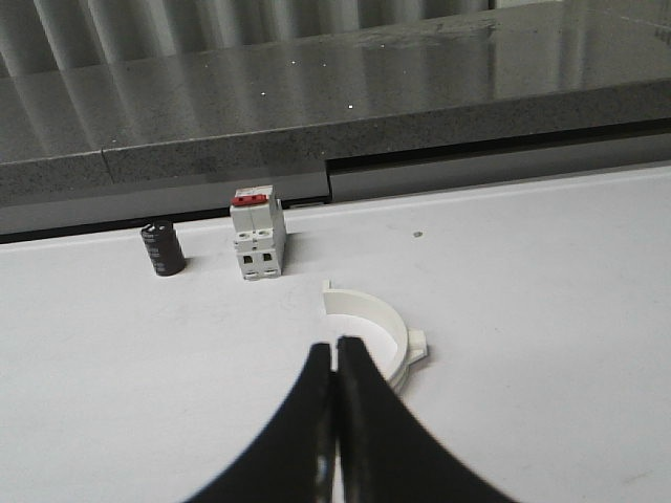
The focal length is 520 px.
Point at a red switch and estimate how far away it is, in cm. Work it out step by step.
Location: (258, 233)
Edge pixels: (254, 186), (264, 278)
Size in the image = sqrt((264 - 254)^2 + (278 - 186)^2) = 93 px
Real size: about 8.5 cm
Depth = focal length * real size / size in the image = 520 * 8.5 / 93 = 47.5 cm
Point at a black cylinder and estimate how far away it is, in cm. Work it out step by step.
Location: (163, 249)
Edge pixels: (154, 221), (172, 274)
Size in the image = sqrt((172 - 154)^2 + (274 - 221)^2) = 56 px
Real size: about 5.4 cm
Depth = focal length * real size / size in the image = 520 * 5.4 / 56 = 50.1 cm
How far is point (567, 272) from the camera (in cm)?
41.9
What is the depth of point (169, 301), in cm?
45.9
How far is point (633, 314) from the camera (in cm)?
36.7
